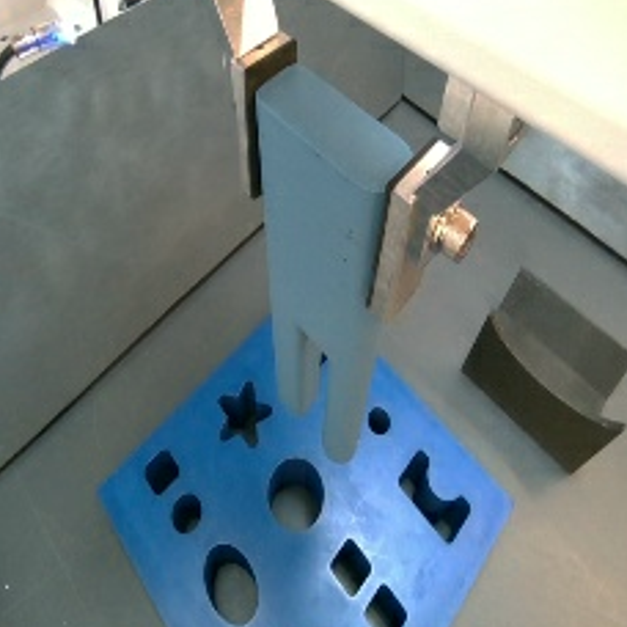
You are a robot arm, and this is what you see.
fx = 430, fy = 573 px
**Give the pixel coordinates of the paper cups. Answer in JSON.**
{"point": null}

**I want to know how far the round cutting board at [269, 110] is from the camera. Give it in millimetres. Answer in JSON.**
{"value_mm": null}

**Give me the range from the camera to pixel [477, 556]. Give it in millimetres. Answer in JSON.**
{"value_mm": 318}

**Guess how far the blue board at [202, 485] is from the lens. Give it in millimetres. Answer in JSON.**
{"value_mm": 329}

